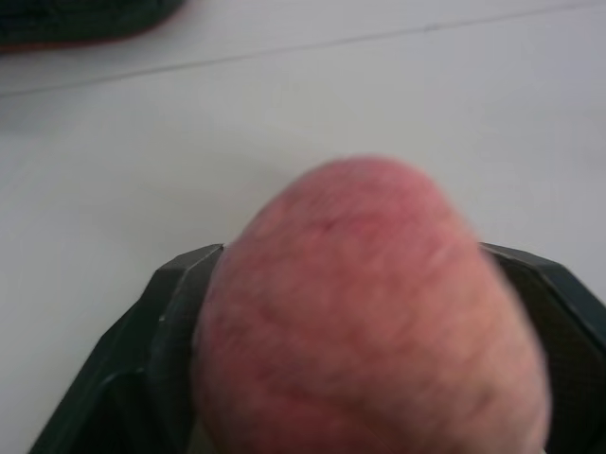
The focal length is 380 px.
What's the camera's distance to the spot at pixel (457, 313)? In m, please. 0.058 m
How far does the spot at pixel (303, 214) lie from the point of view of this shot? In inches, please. 2.5 in
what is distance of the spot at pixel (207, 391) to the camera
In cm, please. 6.2 cm
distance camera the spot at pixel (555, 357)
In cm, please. 6.3 cm
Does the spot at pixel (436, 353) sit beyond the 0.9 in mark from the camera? Yes
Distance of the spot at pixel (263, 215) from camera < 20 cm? Yes
